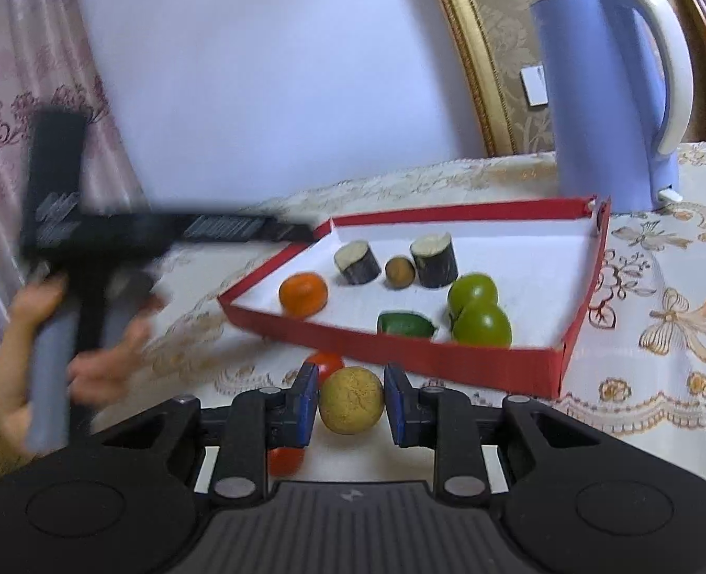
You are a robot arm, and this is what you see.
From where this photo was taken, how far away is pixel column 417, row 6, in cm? About 80.1 cm from the camera.
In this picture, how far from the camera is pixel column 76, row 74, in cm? Looks like 105.4 cm.
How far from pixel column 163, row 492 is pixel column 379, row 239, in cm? approx 41.0 cm
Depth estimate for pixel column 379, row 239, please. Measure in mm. Pixel column 379, row 239 sits about 447 mm away.
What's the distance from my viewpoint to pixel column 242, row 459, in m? Approximately 0.066 m.
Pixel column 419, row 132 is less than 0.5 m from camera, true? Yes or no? no
